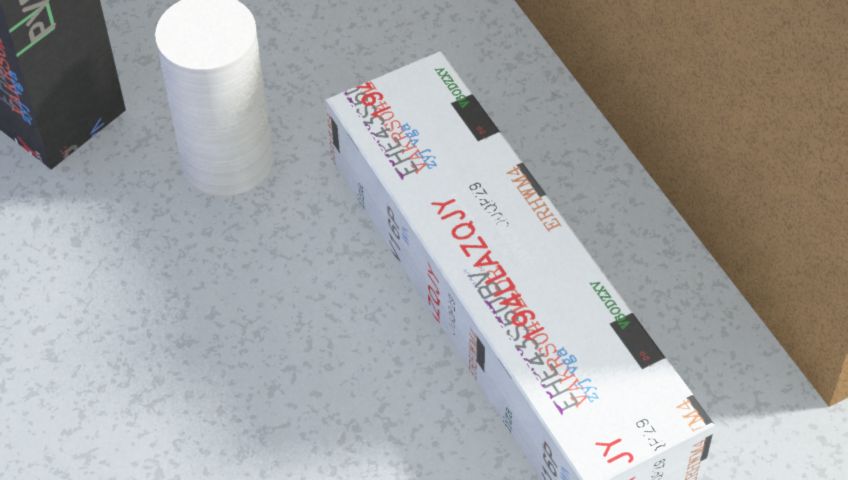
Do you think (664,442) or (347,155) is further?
(347,155)

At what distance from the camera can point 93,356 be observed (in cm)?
62.4

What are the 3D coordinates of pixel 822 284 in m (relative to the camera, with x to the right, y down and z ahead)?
(0.127, 0.014, 0.575)

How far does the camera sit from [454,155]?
62.6 cm

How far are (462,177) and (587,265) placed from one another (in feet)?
0.182

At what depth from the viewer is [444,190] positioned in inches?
24.31

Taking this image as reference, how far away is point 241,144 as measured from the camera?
2.106 ft

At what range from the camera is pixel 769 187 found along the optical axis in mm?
581

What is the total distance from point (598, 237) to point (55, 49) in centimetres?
20.4

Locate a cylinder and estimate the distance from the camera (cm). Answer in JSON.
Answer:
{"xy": [216, 94], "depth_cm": 61.6}

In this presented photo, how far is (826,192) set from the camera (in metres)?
0.548

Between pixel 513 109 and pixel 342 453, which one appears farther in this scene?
pixel 513 109

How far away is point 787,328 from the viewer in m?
0.612

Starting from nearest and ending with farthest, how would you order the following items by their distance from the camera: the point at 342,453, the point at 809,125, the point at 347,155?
the point at 809,125
the point at 342,453
the point at 347,155

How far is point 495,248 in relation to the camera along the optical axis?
1.979 feet

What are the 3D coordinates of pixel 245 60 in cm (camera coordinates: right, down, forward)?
(-6.1, -6.1, 61.2)

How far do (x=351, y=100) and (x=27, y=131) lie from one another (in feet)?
0.398

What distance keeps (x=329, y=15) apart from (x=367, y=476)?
20.5cm
